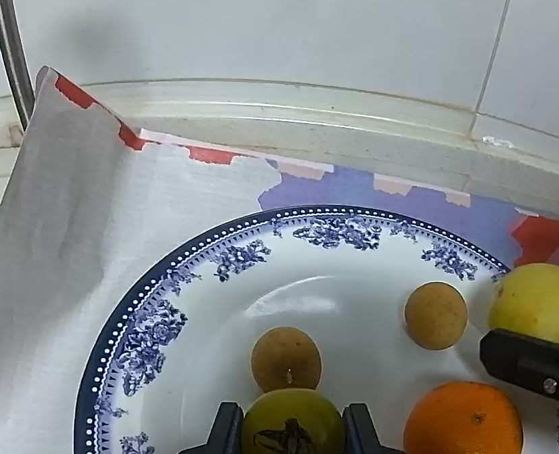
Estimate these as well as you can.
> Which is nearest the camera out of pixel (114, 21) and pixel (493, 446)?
Pixel (493, 446), it seems.
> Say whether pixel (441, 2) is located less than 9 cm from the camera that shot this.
no
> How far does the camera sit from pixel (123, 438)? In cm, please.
Close to 12.5 cm.
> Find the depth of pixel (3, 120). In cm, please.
25.4 cm, roughly.
